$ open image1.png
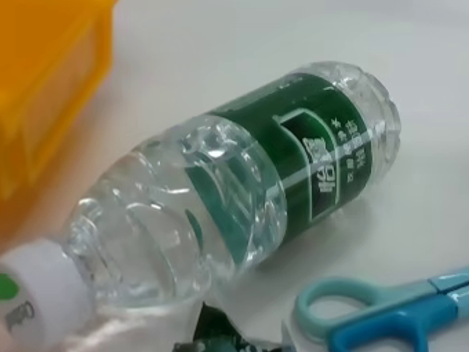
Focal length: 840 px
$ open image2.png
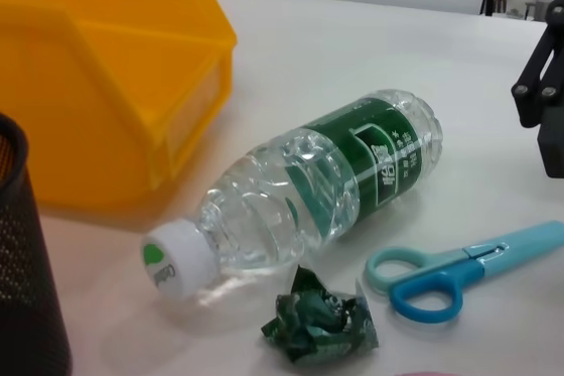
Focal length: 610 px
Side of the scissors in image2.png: right.
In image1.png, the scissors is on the right.
